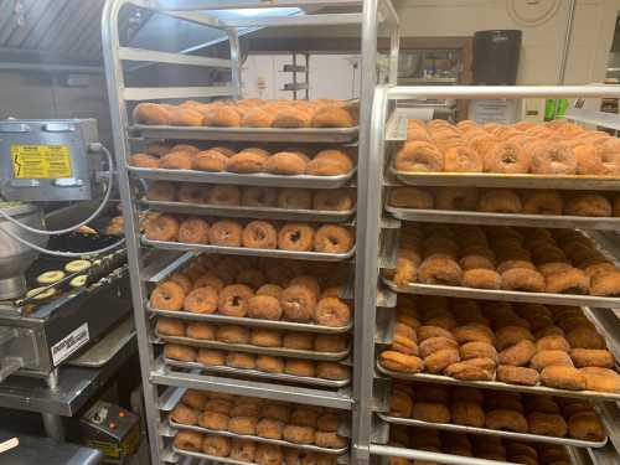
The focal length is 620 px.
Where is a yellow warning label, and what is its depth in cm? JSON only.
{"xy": [41, 161], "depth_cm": 135.3}
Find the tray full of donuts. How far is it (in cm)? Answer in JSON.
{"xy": [249, 119], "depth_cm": 122.3}
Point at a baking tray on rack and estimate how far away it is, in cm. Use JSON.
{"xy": [491, 433], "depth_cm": 122.5}
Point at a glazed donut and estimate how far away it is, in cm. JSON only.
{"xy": [418, 158], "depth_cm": 113.2}
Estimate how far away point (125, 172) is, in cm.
125.6
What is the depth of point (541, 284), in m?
1.145
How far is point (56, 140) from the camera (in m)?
1.339
